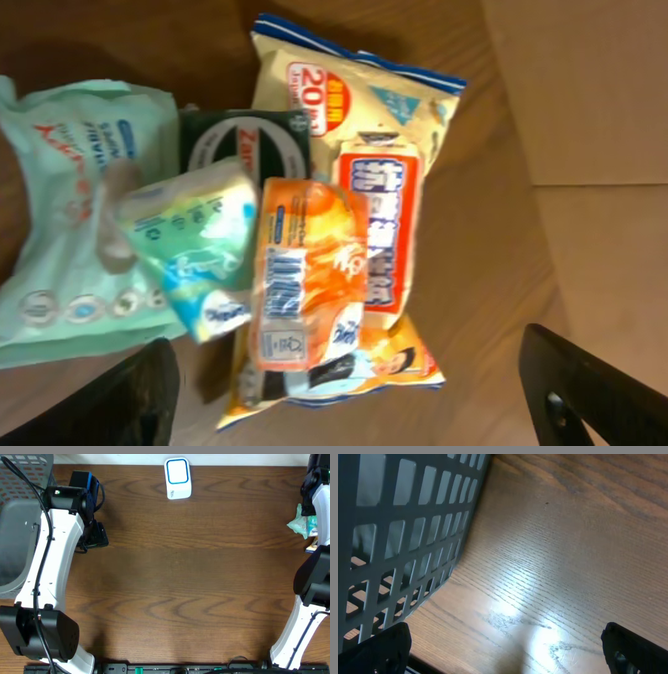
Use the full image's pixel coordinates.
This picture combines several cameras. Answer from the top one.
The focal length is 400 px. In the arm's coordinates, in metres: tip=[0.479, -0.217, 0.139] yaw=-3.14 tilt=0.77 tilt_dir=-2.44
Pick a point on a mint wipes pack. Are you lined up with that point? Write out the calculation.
Mint wipes pack: pixel (66, 223)
Going straight down, the gripper lands at: (215, 311)
Error right in the image ≈ -0.051 m
Error up in the image ≈ 0.035 m
Image right, in the arm's axes = (cos(yaw), sin(yaw)) = (cos(-3.14), sin(-3.14)) = (-1.000, -0.002)
Image up, in the arm's axes = (-sin(yaw), cos(yaw)) = (0.002, -1.000)
Move = error right × image right + error up × image up = -0.051 × (-1.000, -0.002) + 0.035 × (0.002, -1.000) = (0.051, -0.035) m
New position = tip + move = (0.479, -0.217) + (0.051, -0.035) = (0.530, -0.252) m
Distance to move = √(0.051² + (-0.035)²) = 0.062 m
Lined up (within 0.02 m)? 0.062 ≥ 0.02, so no
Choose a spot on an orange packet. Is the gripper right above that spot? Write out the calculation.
Orange packet: pixel (306, 279)
Going straight down, the gripper lands at: (215, 311)
Error right in the image ≈ 0.026 m
Error up in the image ≈ 0.015 m
Image right, in the arm's axes = (cos(yaw), sin(yaw)) = (cos(-3.14), sin(-3.14)) = (-1.000, -0.002)
Image up, in the arm's axes = (-sin(yaw), cos(yaw)) = (0.002, -1.000)
Move = error right × image right + error up × image up = 0.026 × (-1.000, -0.002) + 0.015 × (0.002, -1.000) = (-0.026, -0.015) m
New position = tip + move = (0.479, -0.217) + (-0.026, -0.015) = (0.453, -0.232) m
Distance to move = √((-0.026)² + (-0.015)²) = 0.030 m
Lined up (within 0.02 m)? 0.030 ≥ 0.02, so no
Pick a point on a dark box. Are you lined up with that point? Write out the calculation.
Dark box: pixel (244, 141)
Going straight down, the gripper lands at: (215, 311)
Error right in the image ≈ 0.010 m
Error up in the image ≈ 0.071 m
Image right, in the arm's axes = (cos(yaw), sin(yaw)) = (cos(-3.14), sin(-3.14)) = (-1.000, -0.002)
Image up, in the arm's axes = (-sin(yaw), cos(yaw)) = (0.002, -1.000)
Move = error right × image right + error up × image up = 0.010 × (-1.000, -0.002) + 0.071 × (0.002, -1.000) = (-0.010, -0.071) m
New position = tip + move = (0.479, -0.217) + (-0.010, -0.071) = (0.469, -0.288) m
Distance to move = √((-0.010)² + (-0.071)²) = 0.072 m
Lined up (within 0.02 m)? 0.072 ≥ 0.02, so no
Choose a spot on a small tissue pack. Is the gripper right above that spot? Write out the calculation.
Small tissue pack: pixel (188, 248)
Going straight down, the gripper lands at: (215, 311)
Error right in the image ≈ -0.012 m
Error up in the image ≈ 0.026 m
Image right, in the arm's axes = (cos(yaw), sin(yaw)) = (cos(-3.14), sin(-3.14)) = (-1.000, -0.002)
Image up, in the arm's axes = (-sin(yaw), cos(yaw)) = (0.002, -1.000)
Move = error right × image right + error up × image up = -0.012 × (-1.000, -0.002) + 0.026 × (0.002, -1.000) = (0.012, -0.026) m
New position = tip + move = (0.479, -0.217) + (0.012, -0.026) = (0.491, -0.243) m
Distance to move = √(0.012² + (-0.026)²) = 0.029 m
Lined up (within 0.02 m)? 0.029 ≥ 0.02, so no
